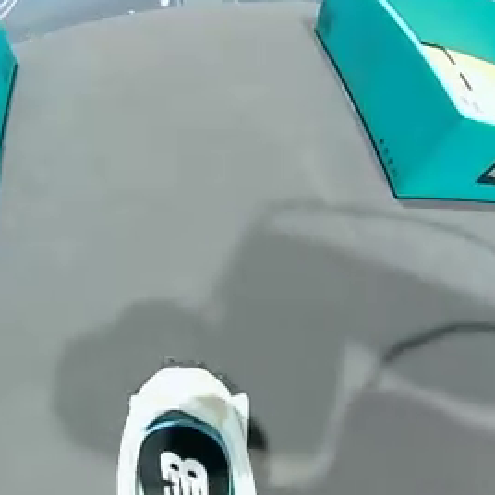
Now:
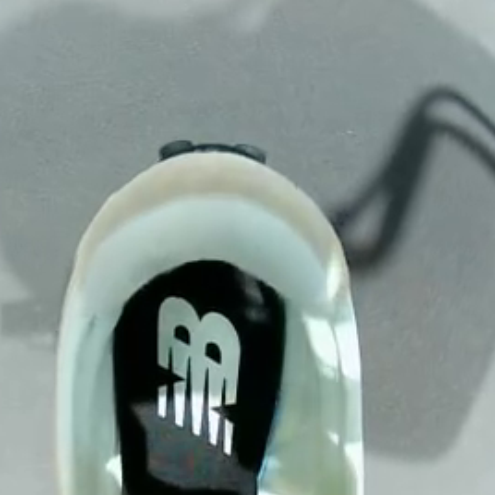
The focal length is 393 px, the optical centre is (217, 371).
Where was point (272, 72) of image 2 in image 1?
[219, 296]
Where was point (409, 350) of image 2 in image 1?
[316, 451]
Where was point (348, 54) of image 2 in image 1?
[264, 273]
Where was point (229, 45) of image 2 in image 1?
[194, 280]
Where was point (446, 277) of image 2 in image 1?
[336, 403]
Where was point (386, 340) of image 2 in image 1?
[299, 447]
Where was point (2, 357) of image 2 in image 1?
[74, 464]
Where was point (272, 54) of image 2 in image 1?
[218, 283]
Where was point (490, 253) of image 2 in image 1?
[370, 381]
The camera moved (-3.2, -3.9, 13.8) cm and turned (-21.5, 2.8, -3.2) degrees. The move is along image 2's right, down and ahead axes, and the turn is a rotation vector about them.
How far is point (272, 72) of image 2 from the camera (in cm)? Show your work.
In image 1: (219, 296)
Lens distortion: too large to triangulate
Estimated depth ≈ 14.4 cm
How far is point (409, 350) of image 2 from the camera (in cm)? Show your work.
In image 1: (316, 451)
Lens distortion: too large to triangulate
Estimated depth ≈ 18.5 cm
